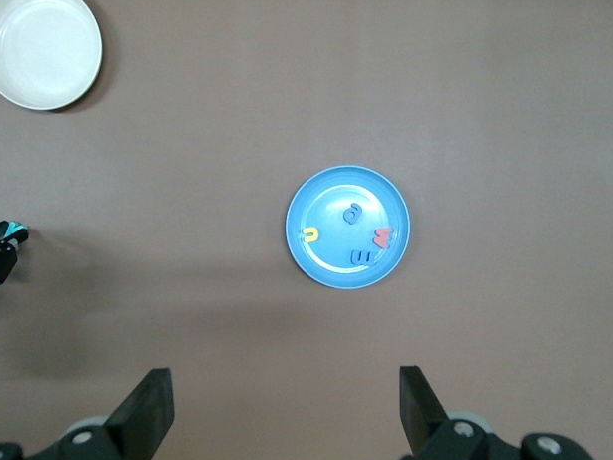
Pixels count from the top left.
- How far is the spot at 606,278 from where the picture was taken?
[a] 1439 mm [b] 947 mm [c] 2185 mm [d] 624 mm
- d
- Quick one: depth of the spot at 558,14?
[a] 1167 mm [b] 608 mm
- b
- Give me the depth of the spot at 338,139.
[a] 630 mm [b] 337 mm [c] 96 mm [d] 180 mm
- a
- Distance between the spot at 606,278 and the spot at 115,316 please
[a] 824 mm [b] 1621 mm
- a
- Estimate how far from the lens the spot at 105,242 is.
[a] 246 mm [b] 401 mm [c] 1065 mm [d] 653 mm
- d
- Find out if the spot at 251,290 is farther than 400 mm from the camera
[a] Yes [b] No
- a
- I want to know how far the spot at 115,316 is from the camera.
[a] 658 mm [b] 435 mm
- a
